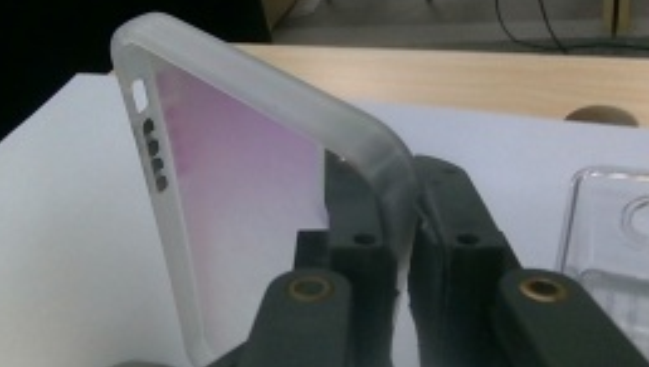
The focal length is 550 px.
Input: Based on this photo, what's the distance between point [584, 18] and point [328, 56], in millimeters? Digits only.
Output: 1347
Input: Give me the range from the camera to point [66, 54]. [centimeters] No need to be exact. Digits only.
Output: 117
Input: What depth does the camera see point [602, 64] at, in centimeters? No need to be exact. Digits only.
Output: 42
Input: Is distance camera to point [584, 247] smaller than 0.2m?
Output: No
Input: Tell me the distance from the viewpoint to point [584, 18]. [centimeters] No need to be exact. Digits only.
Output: 158
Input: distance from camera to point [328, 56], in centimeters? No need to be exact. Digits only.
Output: 54
